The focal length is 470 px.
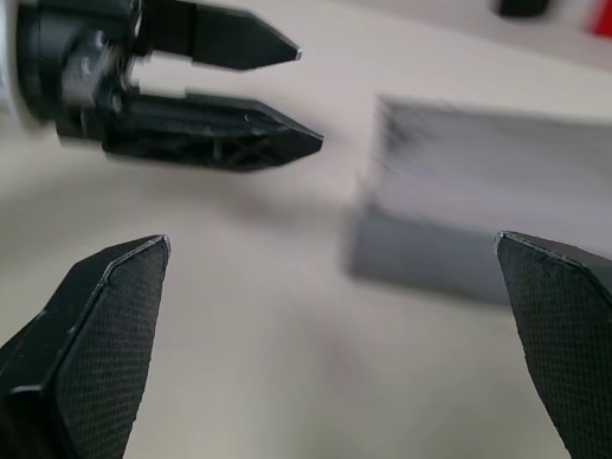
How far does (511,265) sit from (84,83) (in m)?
0.16

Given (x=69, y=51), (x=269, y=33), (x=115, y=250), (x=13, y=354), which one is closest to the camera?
(x=13, y=354)

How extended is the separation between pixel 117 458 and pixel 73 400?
1.8 centimetres

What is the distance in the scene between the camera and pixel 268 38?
0.24 meters

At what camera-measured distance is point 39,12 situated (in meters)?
0.16

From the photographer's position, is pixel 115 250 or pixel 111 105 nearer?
pixel 115 250

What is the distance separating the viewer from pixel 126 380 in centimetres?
7.5

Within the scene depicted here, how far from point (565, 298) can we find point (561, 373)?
0.041 ft

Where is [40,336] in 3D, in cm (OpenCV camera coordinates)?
(-3.5, 1.4, 6.0)

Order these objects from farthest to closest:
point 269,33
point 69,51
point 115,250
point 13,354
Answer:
point 269,33, point 69,51, point 115,250, point 13,354

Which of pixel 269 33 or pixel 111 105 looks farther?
pixel 269 33

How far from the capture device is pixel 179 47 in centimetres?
23.8

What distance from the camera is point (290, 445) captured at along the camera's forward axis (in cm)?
16.5

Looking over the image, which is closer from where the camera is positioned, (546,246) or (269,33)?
(546,246)

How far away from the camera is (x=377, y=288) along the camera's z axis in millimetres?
221

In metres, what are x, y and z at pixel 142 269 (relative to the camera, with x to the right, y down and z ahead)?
(-0.030, 0.007, 0.084)

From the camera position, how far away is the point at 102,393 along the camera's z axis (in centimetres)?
6.6

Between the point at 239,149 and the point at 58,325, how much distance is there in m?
0.13

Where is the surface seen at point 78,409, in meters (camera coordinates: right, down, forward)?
(-0.030, 0.024, 0.060)

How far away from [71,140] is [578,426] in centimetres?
19.8

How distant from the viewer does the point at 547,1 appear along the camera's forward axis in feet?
1.57

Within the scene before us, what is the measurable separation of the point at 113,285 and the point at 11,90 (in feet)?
0.45

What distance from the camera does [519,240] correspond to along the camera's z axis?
0.313 feet
